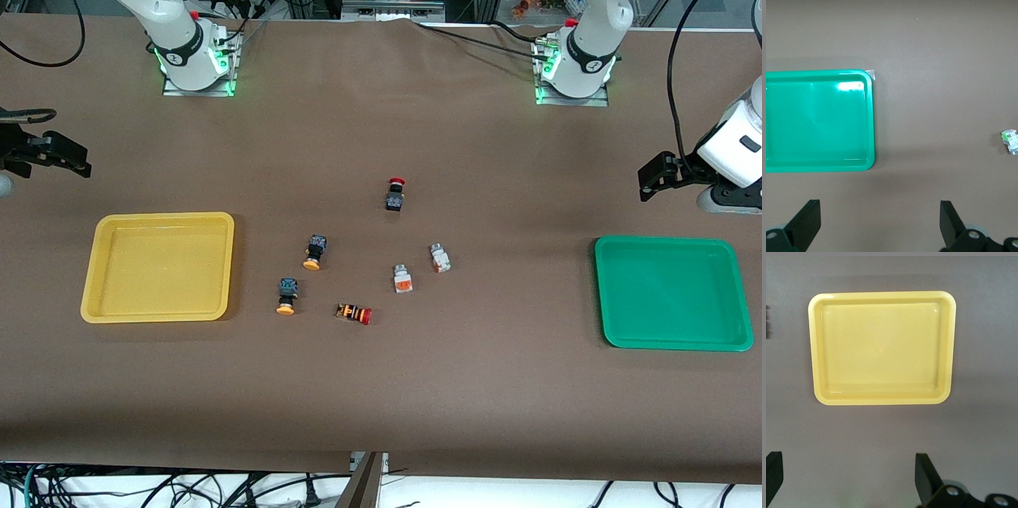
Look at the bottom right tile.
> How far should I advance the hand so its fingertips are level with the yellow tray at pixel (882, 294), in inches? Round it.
About 14 inches, forward only.
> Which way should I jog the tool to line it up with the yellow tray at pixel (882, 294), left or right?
Looks like right.
